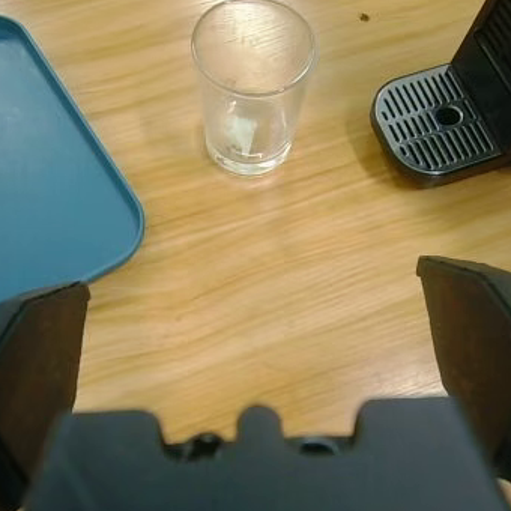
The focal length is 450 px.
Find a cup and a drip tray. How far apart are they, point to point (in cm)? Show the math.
Cup: at (254, 47), depth: about 29.4 cm
Drip tray: at (427, 122), depth: about 31.7 cm
Gap in the image plane: about 12.9 cm
Depth gap = 31.7 - 29.4 = 2.3 cm
Distance = sqrt(gap in the image plane^2 + depth gap^2) = sqrt(12.9^2 + 2.3^2) = 13.1 cm
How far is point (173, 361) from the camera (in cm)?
28.9
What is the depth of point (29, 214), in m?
0.310
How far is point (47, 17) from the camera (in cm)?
35.9
